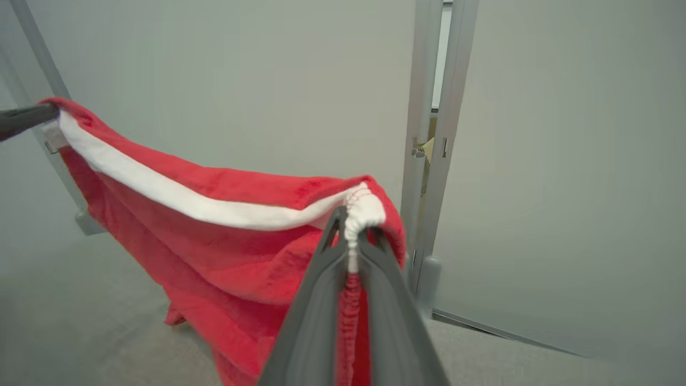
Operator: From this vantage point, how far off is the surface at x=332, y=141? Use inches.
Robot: about 19.9 inches
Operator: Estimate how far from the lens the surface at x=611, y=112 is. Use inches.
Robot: about 13.6 inches
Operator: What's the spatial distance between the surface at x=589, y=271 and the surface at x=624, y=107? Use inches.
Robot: about 11.4 inches
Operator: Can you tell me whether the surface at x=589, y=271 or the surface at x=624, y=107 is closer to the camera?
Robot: the surface at x=624, y=107
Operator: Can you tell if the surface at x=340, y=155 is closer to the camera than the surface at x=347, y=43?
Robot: no
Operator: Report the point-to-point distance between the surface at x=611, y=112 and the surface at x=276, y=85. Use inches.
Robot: about 20.4 inches
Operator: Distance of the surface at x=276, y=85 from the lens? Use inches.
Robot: about 19.2 inches
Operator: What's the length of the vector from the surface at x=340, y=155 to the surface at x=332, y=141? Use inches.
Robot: about 1.3 inches
